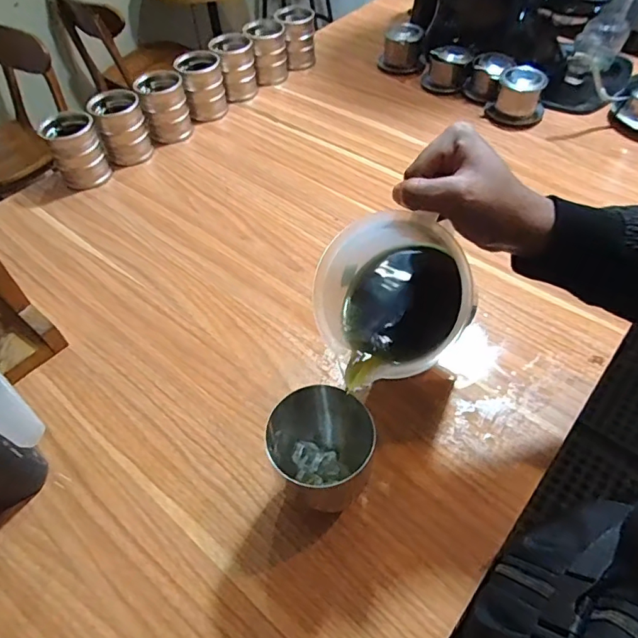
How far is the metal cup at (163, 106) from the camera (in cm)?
81.4
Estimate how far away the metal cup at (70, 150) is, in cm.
74.6
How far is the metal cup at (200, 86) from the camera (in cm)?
85.3
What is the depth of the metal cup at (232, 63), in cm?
89.1
